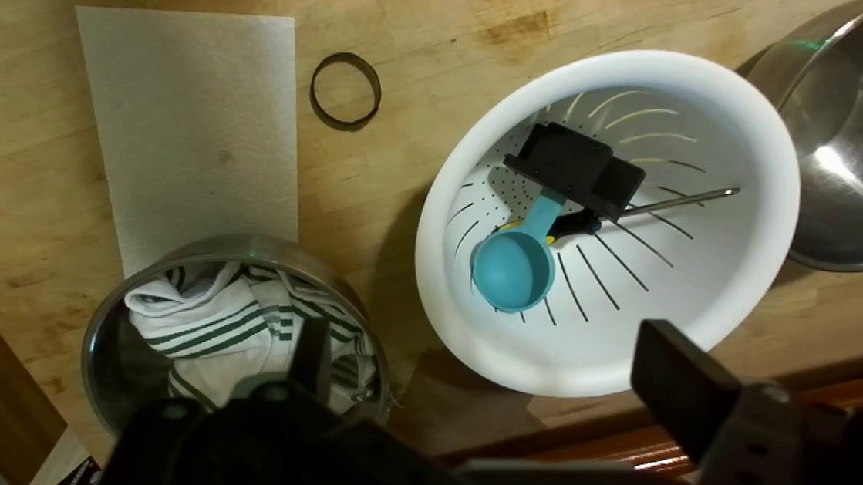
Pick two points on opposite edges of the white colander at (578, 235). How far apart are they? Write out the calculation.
Physical span ≈ 26.1 cm
Edges: (426, 311), (787, 132)
Span in pixels = √((787 - 426)² + (311 - 132)²) = 403 px
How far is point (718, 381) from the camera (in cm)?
12.5
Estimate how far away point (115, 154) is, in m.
0.526
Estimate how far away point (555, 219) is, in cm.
46.8
